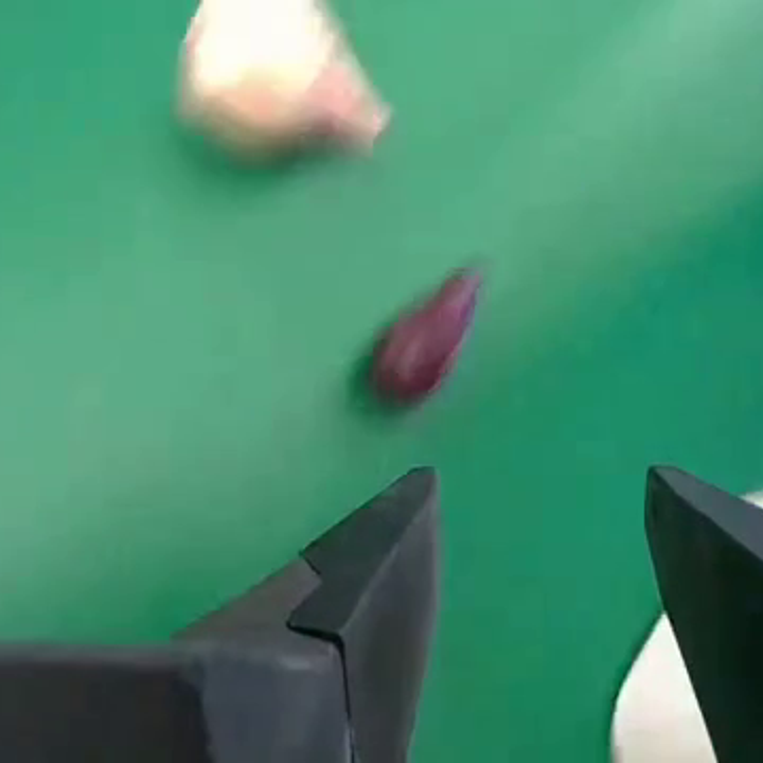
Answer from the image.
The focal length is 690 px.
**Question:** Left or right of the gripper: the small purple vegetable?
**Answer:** left

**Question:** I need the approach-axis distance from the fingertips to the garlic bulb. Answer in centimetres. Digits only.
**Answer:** 11.7

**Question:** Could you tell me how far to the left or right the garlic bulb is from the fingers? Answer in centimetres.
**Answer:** 7.0 to the left

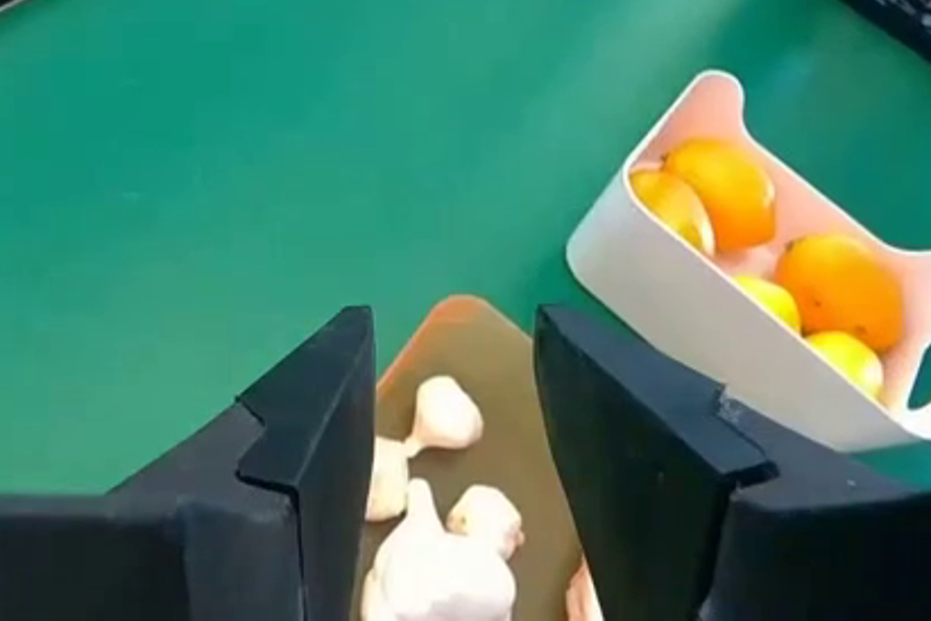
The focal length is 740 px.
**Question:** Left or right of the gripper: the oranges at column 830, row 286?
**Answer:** right

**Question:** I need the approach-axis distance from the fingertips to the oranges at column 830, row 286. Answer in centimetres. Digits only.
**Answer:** 27.6

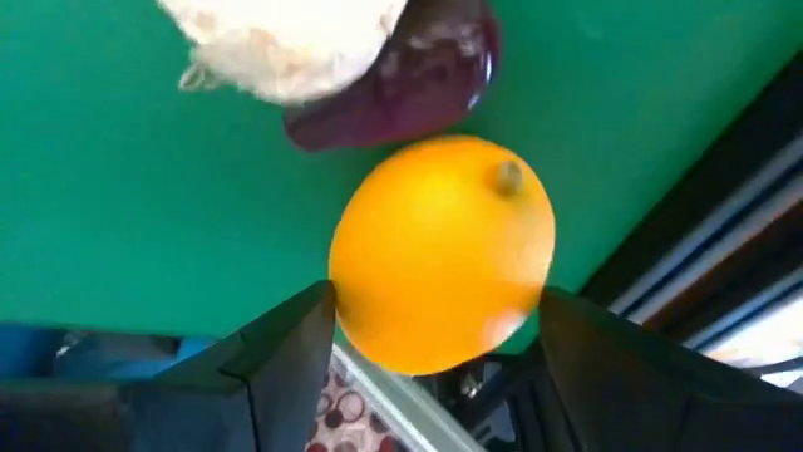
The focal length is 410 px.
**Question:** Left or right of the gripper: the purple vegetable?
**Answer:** left

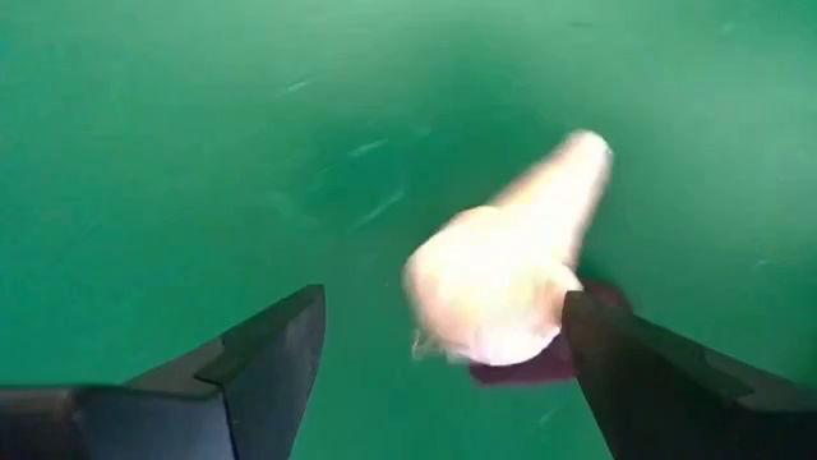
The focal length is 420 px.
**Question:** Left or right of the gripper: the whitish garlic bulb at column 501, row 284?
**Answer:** right

